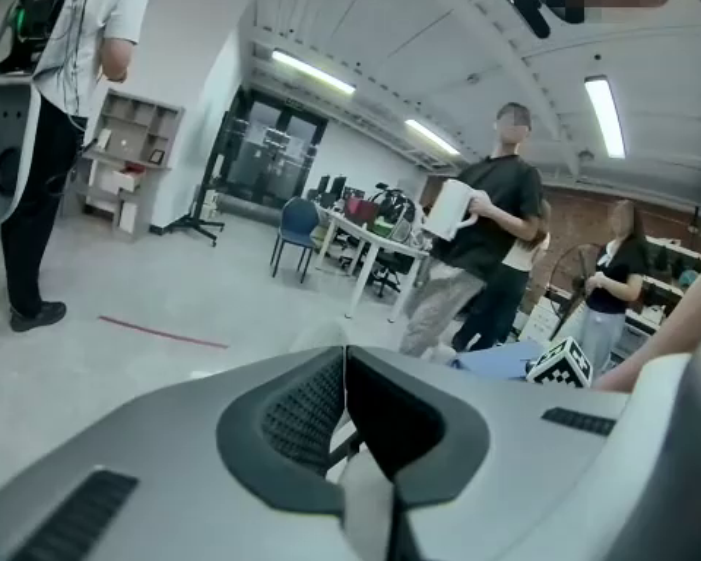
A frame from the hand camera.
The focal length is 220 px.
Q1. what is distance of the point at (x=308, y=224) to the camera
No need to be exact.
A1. roughly 254 cm

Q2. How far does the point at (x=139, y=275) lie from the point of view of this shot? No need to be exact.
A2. roughly 128 cm

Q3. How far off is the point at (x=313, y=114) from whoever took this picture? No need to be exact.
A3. roughly 419 cm

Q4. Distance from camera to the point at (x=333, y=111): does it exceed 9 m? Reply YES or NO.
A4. NO

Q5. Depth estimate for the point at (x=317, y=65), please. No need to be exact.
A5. roughly 230 cm

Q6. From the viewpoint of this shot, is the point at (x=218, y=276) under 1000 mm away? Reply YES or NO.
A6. NO

